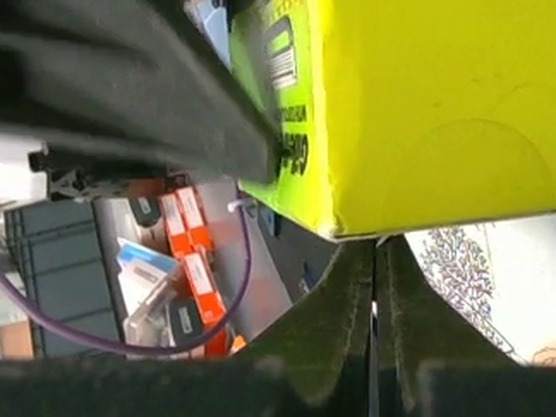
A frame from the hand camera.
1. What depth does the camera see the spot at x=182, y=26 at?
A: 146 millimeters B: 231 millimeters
A
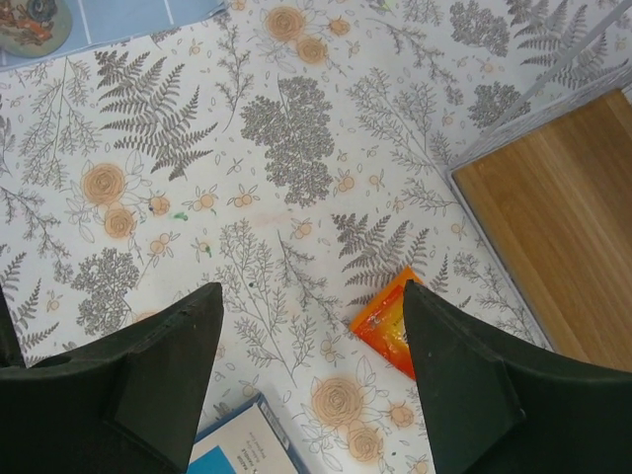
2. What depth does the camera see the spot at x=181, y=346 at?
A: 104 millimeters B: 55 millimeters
A
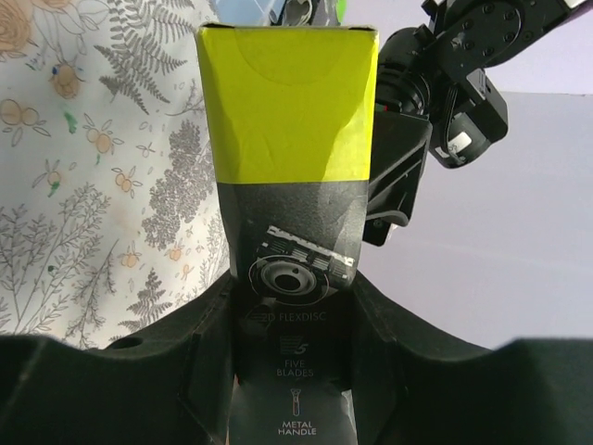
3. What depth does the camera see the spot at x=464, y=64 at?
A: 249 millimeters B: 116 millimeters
A
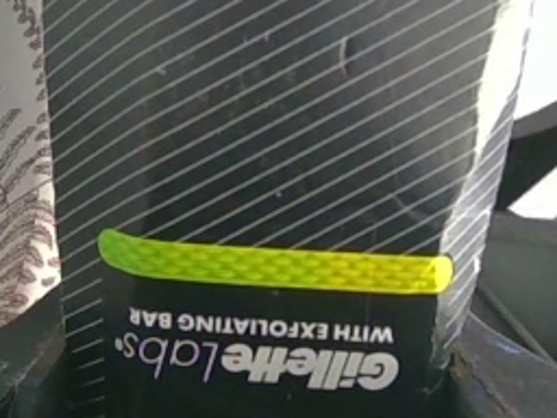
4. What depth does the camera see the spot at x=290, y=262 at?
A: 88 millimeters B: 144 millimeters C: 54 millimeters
A
